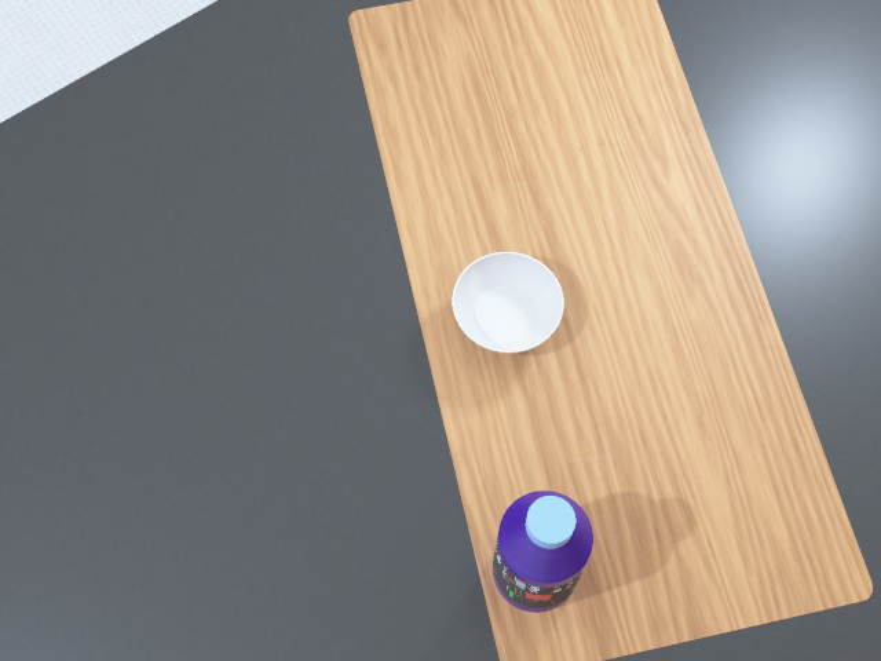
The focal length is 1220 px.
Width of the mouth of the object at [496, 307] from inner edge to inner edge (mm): 81
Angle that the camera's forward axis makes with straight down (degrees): 24
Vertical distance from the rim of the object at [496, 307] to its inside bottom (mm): 24
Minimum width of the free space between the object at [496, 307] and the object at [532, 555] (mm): 124
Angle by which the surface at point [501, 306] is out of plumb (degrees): 90
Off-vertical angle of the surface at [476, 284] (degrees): 41
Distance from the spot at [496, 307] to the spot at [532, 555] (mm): 240
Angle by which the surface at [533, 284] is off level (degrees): 48
